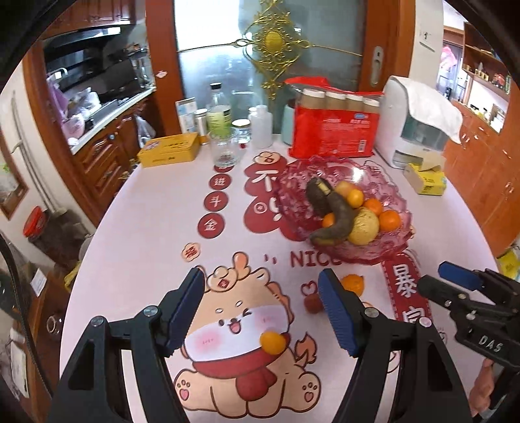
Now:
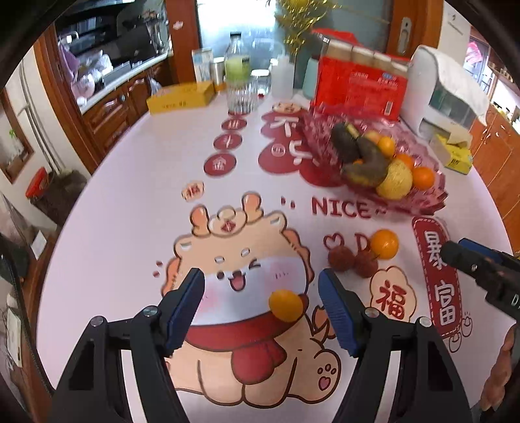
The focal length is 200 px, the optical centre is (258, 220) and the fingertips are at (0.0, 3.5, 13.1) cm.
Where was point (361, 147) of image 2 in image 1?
[331, 204]
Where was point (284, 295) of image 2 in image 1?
[271, 335]
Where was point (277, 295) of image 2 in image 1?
[265, 335]
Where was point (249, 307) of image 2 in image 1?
[245, 345]
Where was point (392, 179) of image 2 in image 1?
[358, 230]
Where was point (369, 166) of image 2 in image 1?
[336, 226]
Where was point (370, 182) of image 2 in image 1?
[336, 241]
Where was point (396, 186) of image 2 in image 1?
[362, 235]
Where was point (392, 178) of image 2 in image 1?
[358, 229]
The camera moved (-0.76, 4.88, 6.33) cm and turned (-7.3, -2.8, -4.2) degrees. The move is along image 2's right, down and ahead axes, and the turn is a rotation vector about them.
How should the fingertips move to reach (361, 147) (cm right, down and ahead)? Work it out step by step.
In image 1: (331, 204)
Lens distortion: too large to triangulate
Estimated depth ≈ 25.8 cm
Right of the camera ≈ 15.4 cm
Down from the camera ≈ -10.9 cm
Offset = (right, down, depth) - fingertips = (15.4, -10.9, 25.8) - (0.0, 3.5, 13.1) = (15.4, -14.4, 12.7) cm
Would the fingertips close on that exact spot? no
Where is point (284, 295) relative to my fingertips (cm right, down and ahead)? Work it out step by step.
In image 1: (271, 335)
Lens distortion: too large to triangulate
Estimated depth ≈ 18.4 cm
Right of the camera ≈ 2.5 cm
Down from the camera ≈ 7.3 cm
Offset = (right, down, depth) - fingertips = (2.5, 7.3, 18.4) - (0.0, 3.5, 13.1) = (2.5, 3.8, 5.3) cm
Would the fingertips close on that exact spot? no
